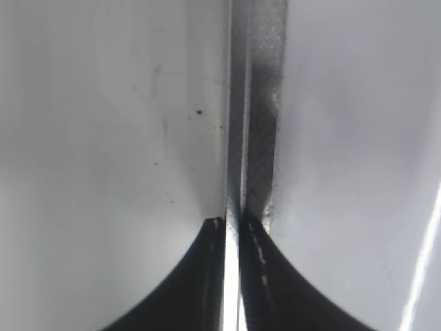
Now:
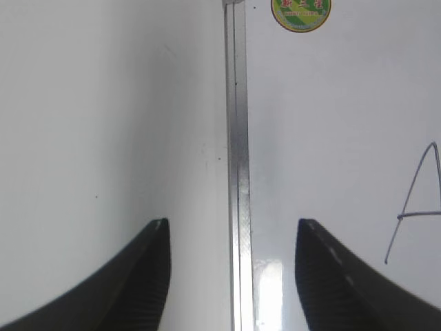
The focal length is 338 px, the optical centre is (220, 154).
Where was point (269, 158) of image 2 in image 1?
[335, 111]
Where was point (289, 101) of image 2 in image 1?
out of view
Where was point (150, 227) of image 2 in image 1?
on the gripper
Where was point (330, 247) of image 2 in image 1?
on the gripper
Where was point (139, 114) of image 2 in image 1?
out of view
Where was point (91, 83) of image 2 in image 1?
out of view
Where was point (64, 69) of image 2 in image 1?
out of view
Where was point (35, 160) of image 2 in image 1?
out of view
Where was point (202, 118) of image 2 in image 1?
out of view
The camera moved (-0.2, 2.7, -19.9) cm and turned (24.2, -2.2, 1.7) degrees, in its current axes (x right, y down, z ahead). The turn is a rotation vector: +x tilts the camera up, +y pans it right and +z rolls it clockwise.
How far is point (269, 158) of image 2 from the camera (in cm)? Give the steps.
In image 1: (335, 111)
Lens distortion: small
With the camera's turn undone = (335, 111) rotated by (-24.2, 2.2, -1.7) degrees = (355, 254)
Shift in y = 254 - 158 = 96 px
Pixels from centre = 254 - 154 = 100 px
Depth = (focal length × move down - pixels from centre × move ahead) / shift = (338 × 2.7 - 100 × (-19.9)) / 96 = (912.6 - (-1990)) / 96 = 2902.6 / 96 = 30.2 cm
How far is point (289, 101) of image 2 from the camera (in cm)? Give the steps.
In image 1: out of view, so can't triangulate
Depth ≈ 30.6 cm
